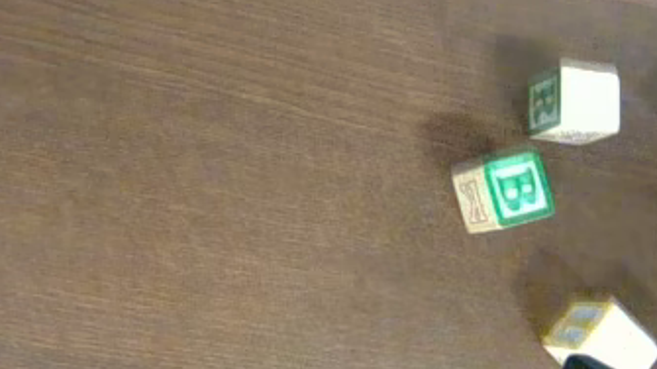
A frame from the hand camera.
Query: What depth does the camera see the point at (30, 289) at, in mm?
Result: It's about 274 mm away.
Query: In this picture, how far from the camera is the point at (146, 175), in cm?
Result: Roughly 29 cm.
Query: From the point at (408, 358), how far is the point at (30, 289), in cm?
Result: That's roughly 18 cm.
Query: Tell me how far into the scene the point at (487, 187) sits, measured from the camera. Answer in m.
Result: The depth is 0.31 m.
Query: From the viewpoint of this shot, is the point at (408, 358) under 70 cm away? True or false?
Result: true
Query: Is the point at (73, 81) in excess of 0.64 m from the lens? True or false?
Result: false
